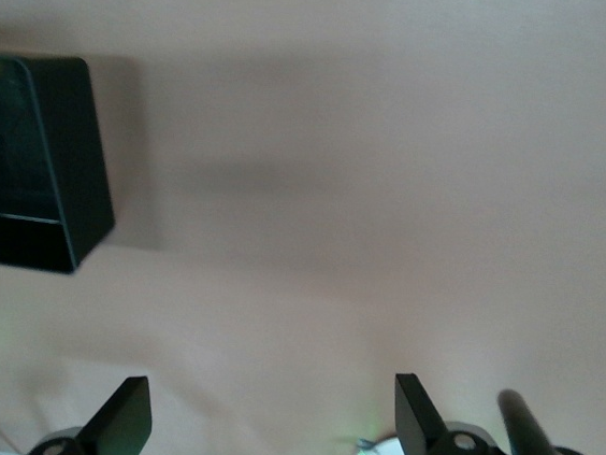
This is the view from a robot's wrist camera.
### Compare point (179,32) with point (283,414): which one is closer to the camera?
point (179,32)

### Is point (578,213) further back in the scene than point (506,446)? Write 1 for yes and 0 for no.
0

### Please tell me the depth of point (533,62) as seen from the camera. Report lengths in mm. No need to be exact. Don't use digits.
three hundred ninety-five millimetres

